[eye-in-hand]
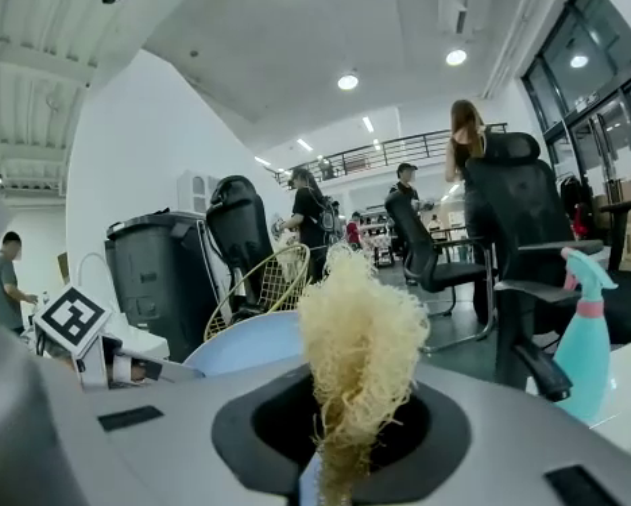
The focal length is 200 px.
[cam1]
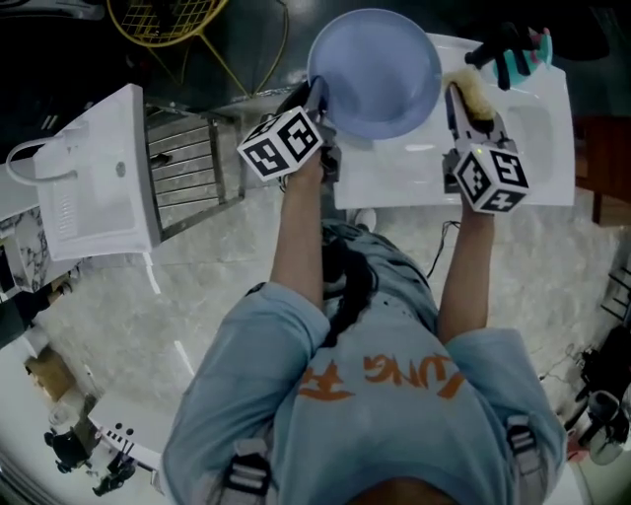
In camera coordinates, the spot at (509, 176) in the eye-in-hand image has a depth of 58 cm.
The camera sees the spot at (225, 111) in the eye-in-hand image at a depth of 523 cm.
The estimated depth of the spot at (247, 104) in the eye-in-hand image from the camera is 529 cm.
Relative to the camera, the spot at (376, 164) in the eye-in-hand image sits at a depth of 543 cm.
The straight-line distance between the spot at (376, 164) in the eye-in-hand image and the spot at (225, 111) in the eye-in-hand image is 478 cm.
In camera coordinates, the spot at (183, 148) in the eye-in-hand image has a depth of 237 cm.
